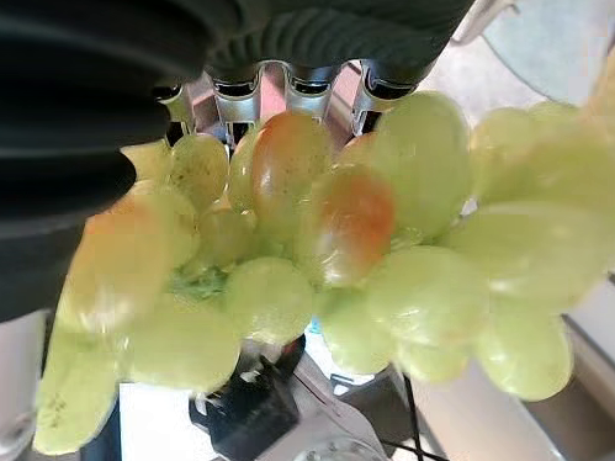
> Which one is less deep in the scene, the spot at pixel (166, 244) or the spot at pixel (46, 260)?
It's the spot at pixel (46, 260).
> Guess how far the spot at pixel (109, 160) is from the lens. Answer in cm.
6.0cm or so.
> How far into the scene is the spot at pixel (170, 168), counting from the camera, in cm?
Depth: 11.4cm.
